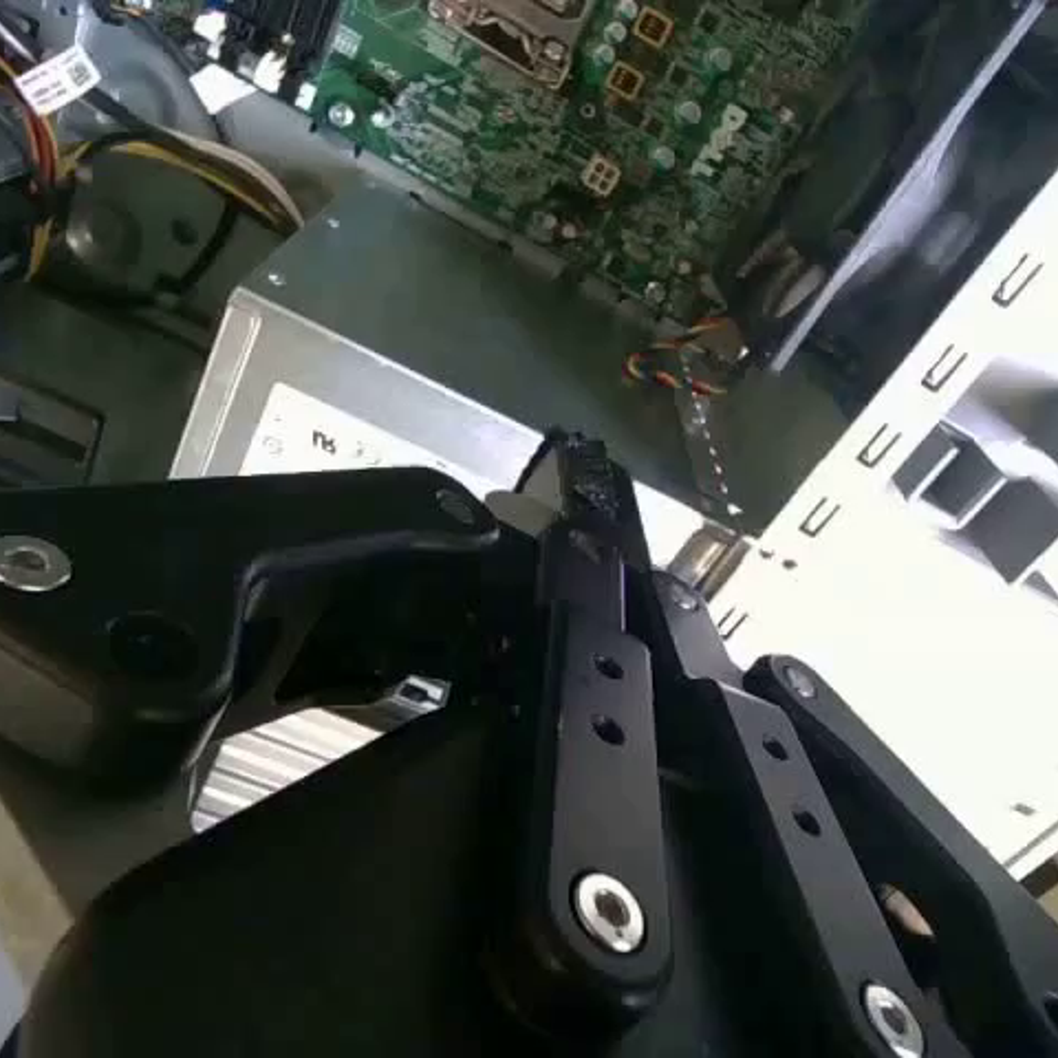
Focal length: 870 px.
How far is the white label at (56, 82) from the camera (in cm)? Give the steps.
Physical span ≈ 2.4 cm
Opposite edges: (27, 99), (92, 62)
Apparent span = √((92 - 27)² + (99 - 62)²) = 75 px
Distance from the camera = focal length · physical span / apparent span = 870 · 2.4 / 75 = 27.8 cm
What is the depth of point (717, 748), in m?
0.09
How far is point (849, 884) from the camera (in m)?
0.08
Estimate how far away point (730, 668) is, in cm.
11.4
